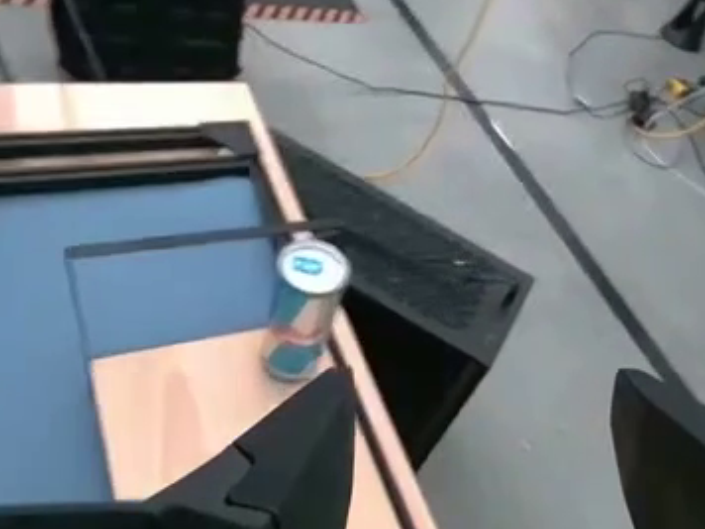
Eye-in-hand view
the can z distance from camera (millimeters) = 485
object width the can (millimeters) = 45
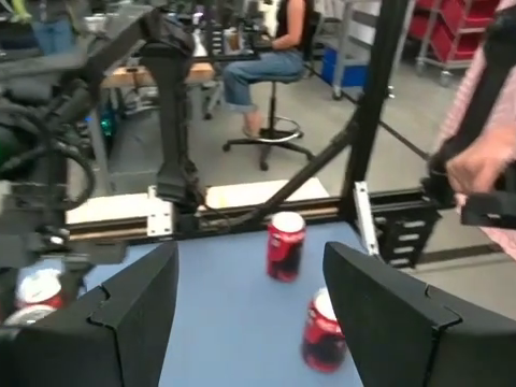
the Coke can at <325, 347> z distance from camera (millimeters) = 478
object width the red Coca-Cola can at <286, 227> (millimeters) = 60
